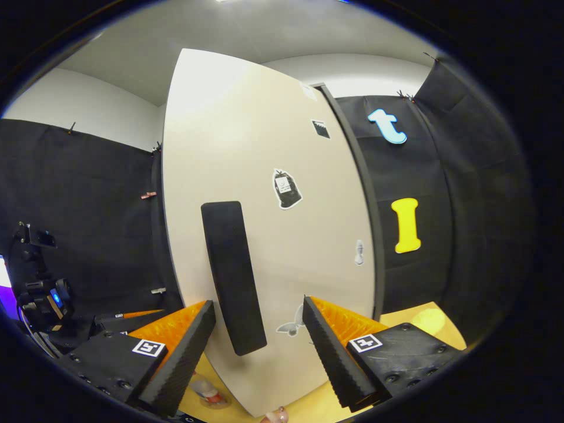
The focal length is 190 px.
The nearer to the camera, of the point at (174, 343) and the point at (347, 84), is the point at (174, 343).
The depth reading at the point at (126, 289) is 0.734 m.
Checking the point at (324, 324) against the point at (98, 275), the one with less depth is the point at (324, 324).
